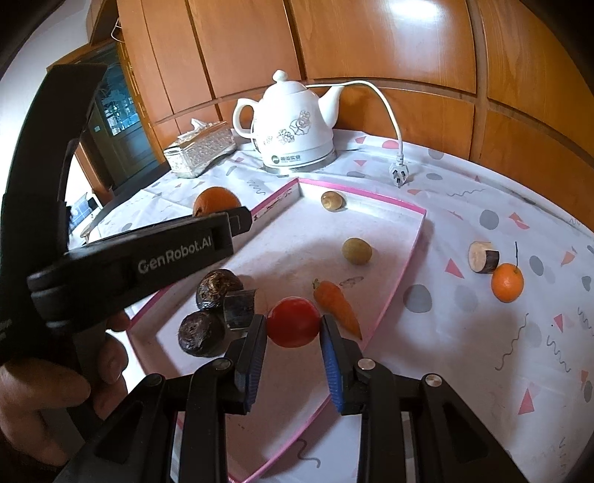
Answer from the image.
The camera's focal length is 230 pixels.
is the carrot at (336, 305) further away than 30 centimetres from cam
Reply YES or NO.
NO

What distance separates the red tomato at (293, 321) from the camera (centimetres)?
11.6

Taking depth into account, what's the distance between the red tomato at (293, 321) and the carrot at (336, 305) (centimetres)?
7.0

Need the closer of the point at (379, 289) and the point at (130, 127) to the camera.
point at (379, 289)

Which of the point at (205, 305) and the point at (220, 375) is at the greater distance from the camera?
point at (205, 305)

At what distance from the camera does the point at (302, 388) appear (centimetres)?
14.9

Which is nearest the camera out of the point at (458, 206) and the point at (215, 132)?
point at (458, 206)

